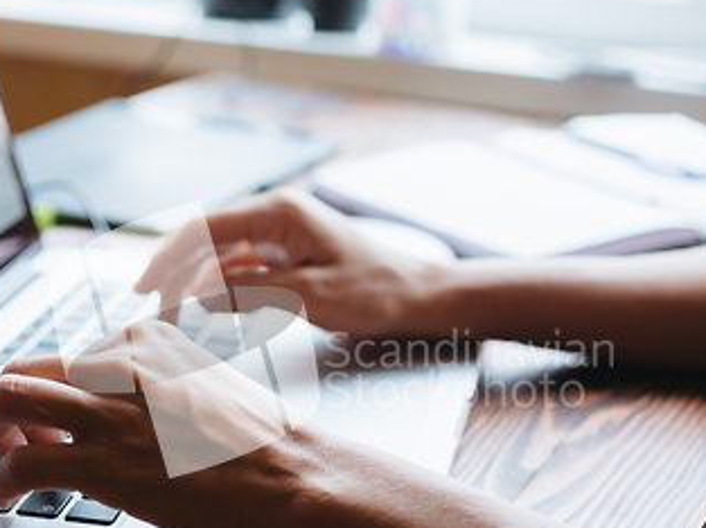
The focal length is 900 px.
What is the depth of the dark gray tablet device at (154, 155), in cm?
102.3
